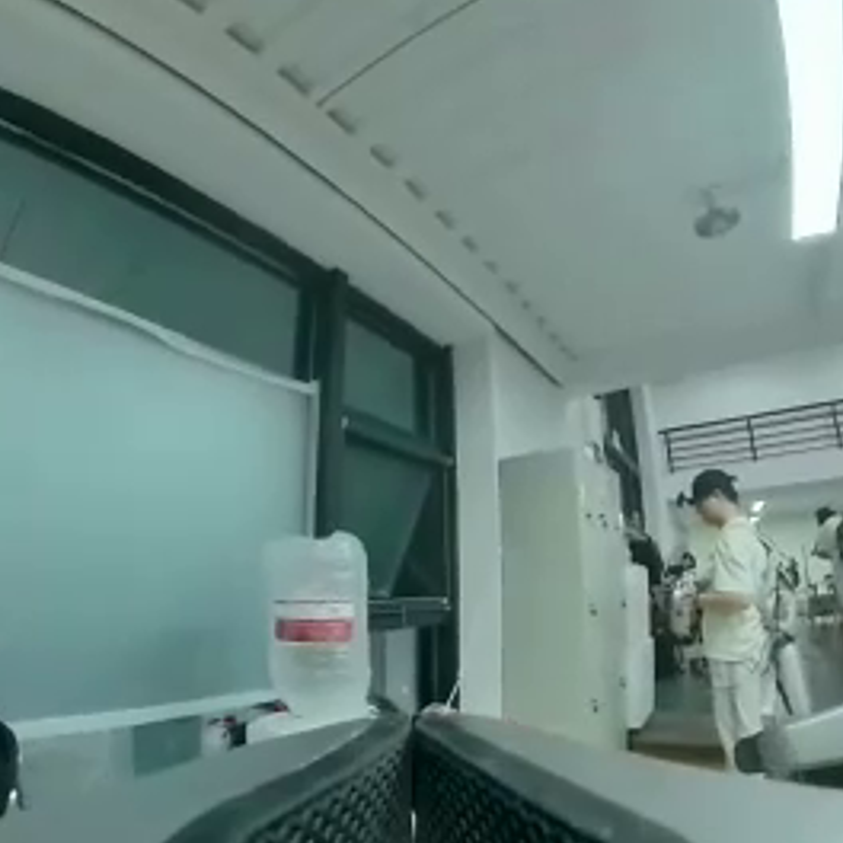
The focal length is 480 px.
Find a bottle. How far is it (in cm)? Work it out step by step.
Pixel: (314, 576)
Edges: (271, 629), (364, 626)
Size in pixels = √((364 − 271)² + (629 − 626)²) = 93 px
Physical size ≈ 22.5 cm
Depth = focal length × physical size ÷ size in pixels = 480 × 22.5 ÷ 93 = 116.1 cm
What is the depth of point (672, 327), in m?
2.91
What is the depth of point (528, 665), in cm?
214.6
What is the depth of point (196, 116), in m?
1.23
